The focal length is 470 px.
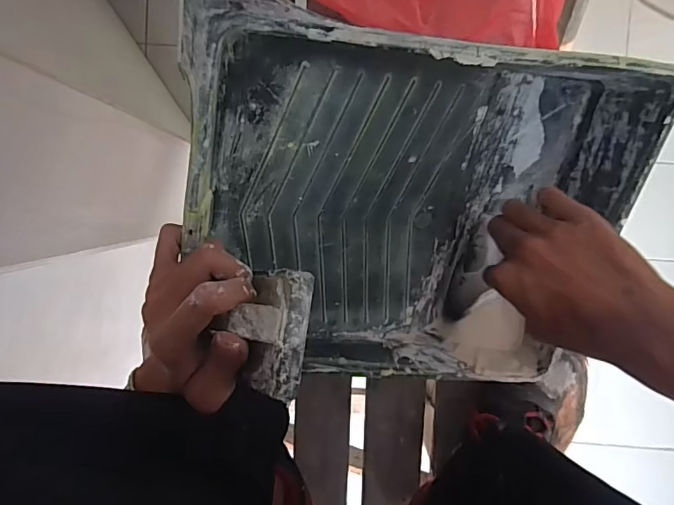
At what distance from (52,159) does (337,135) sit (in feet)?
1.237

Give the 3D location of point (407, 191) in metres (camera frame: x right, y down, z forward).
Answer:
(0.054, -0.049, 0.372)

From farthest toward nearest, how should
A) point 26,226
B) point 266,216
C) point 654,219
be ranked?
point 654,219 → point 26,226 → point 266,216

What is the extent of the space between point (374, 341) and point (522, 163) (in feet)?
0.680

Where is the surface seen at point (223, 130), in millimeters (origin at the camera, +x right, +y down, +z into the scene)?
(-75, -80, 299)

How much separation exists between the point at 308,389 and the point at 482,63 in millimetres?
368

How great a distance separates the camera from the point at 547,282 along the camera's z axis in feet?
1.047

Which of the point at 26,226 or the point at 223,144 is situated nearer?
the point at 223,144

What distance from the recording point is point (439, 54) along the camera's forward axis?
0.906 feet

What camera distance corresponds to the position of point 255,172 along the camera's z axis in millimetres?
322

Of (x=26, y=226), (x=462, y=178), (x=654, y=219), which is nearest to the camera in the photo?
(x=462, y=178)

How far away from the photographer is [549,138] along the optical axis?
1.360 ft

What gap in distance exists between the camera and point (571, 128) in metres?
0.418

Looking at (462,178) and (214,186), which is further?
(462,178)

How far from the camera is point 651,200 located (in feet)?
5.504

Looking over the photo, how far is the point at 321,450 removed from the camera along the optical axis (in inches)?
20.64

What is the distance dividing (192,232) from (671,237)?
5.901ft

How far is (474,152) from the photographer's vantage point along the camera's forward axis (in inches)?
14.92

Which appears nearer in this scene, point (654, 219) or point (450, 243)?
point (450, 243)

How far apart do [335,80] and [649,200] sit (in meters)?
1.747

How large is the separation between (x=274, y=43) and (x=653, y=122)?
289 millimetres

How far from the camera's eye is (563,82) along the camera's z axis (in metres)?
0.391

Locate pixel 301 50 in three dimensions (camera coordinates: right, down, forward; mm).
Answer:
(-22, -126, 285)
